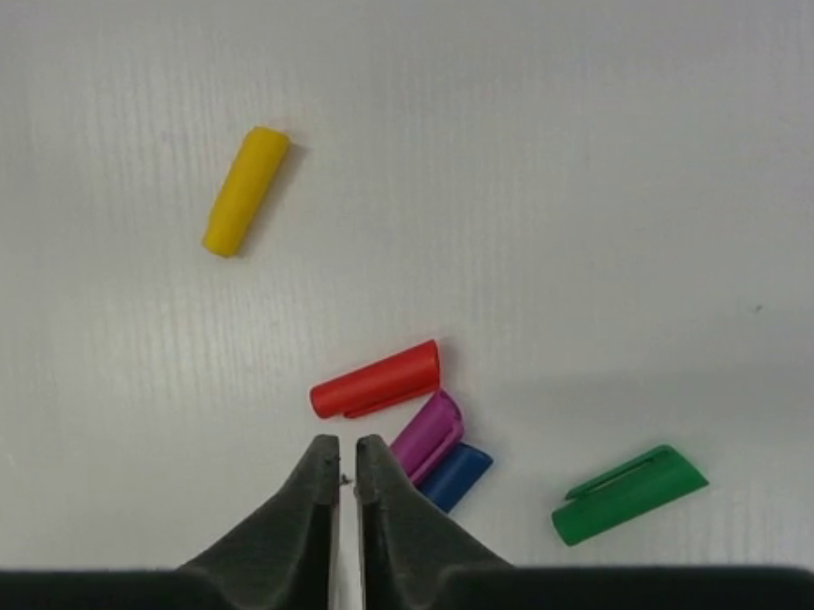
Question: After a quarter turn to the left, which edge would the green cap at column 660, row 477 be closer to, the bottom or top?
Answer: top

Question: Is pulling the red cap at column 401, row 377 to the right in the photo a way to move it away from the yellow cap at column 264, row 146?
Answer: yes

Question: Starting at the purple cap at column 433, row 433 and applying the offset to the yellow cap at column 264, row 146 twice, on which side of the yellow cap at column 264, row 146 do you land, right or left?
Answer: left

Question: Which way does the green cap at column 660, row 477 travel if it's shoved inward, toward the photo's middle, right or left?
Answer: left

